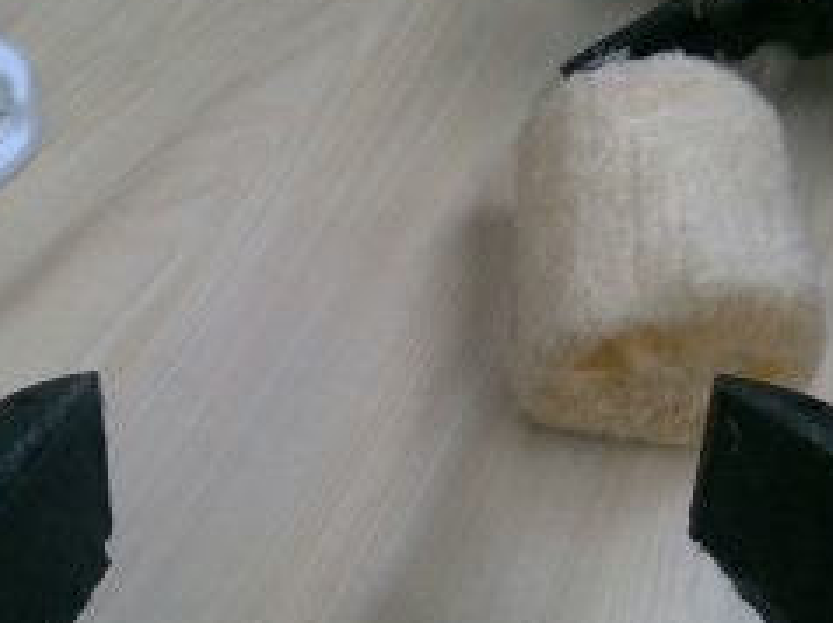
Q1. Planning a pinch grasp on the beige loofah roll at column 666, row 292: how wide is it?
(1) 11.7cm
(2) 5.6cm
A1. 2

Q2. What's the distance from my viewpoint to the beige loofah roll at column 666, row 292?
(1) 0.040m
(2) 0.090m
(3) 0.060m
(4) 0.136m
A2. 4

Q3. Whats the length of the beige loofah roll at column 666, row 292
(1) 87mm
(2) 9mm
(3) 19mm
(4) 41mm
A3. 1

